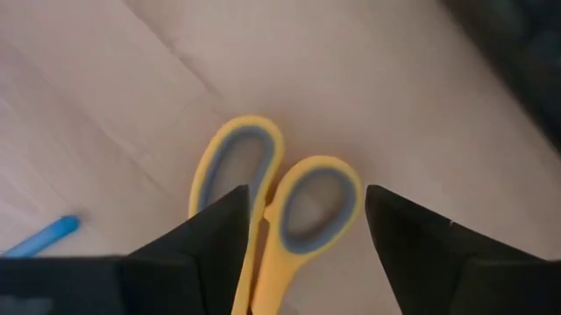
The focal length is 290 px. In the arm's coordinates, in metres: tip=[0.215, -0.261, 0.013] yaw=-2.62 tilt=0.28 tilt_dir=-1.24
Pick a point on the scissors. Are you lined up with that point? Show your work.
Scissors: at (289, 252)
Going straight down, the gripper lands at: (297, 189)
Offset right in the picture ≈ -0.004 m
Offset up in the picture ≈ -0.033 m
Picture right, in the arm's axes = (cos(yaw), sin(yaw)) = (cos(-2.62), sin(-2.62)) = (-0.867, -0.498)
Picture up, in the arm's axes = (-sin(yaw), cos(yaw)) = (0.498, -0.867)
Move = offset right × picture right + offset up × picture up = -0.004 × (-0.867, -0.498) + (-0.033) × (0.498, -0.867) = (-0.013, 0.031) m
Target = tip + move = (0.215, -0.261) + (-0.013, 0.031) = (0.202, -0.230) m
Distance to move = √((-0.013)² + 0.031²) = 0.034 m
Lined up (within 0.02 m)? 0.034 ≥ 0.02, so no
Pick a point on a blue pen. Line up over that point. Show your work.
Blue pen: at (65, 226)
Going straight down, the gripper lands at: (297, 189)
Offset right in the picture ≈ -0.113 m
Offset up in the picture ≈ -0.018 m
Picture right, in the arm's axes = (cos(yaw), sin(yaw)) = (cos(-2.62), sin(-2.62)) = (-0.867, -0.498)
Picture up, in the arm's axes = (-sin(yaw), cos(yaw)) = (0.498, -0.867)
Move = offset right × picture right + offset up × picture up = -0.113 × (-0.867, -0.498) + (-0.018) × (0.498, -0.867) = (0.089, 0.072) m
Target = tip + move = (0.215, -0.261) + (0.089, 0.072) = (0.304, -0.189) m
Distance to move = √(0.089² + 0.072²) = 0.114 m
Lined up already (within 0.02 m)? 0.114 ≥ 0.02, so no
